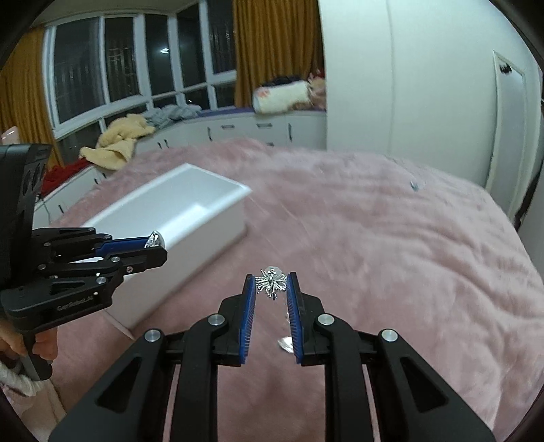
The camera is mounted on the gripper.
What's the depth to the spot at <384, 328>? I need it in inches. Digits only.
8.9
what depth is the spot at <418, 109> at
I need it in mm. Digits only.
842
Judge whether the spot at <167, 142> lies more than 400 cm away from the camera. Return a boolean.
False
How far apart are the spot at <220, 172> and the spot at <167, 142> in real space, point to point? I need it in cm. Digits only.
151.3
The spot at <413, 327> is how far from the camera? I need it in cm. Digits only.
21.4
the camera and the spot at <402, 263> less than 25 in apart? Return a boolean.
True
